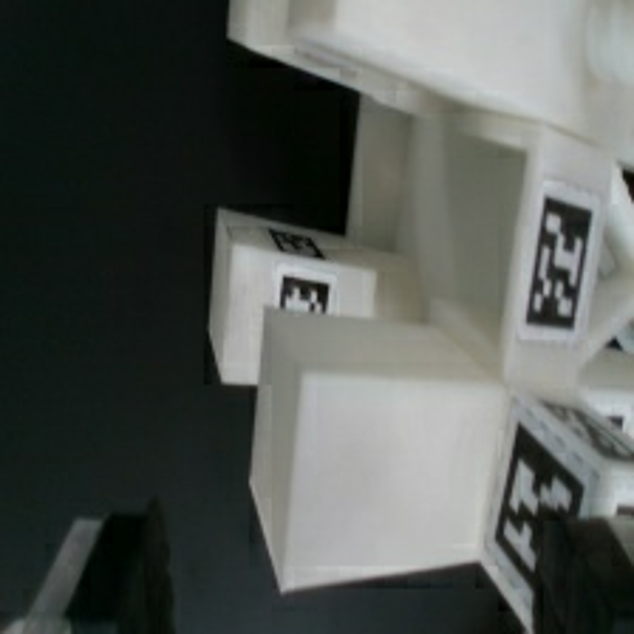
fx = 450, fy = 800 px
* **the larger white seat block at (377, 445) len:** 0.068 meters
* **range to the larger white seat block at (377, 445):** 0.110 meters
